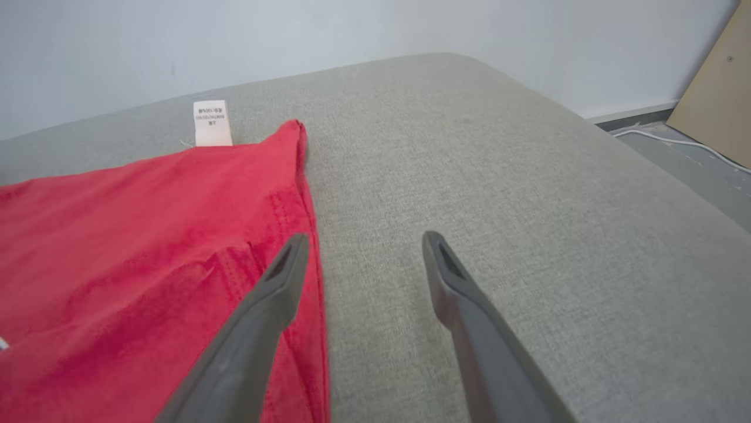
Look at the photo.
From where the picture was taken, the red garment is about 15.6 centimeters away.
From where the picture was taken, the white label @ x=209, y=110 is about 20.2 centimeters away.
To grasp the white label @ x=209, y=110, the gripper must open about 2.4 centimeters.
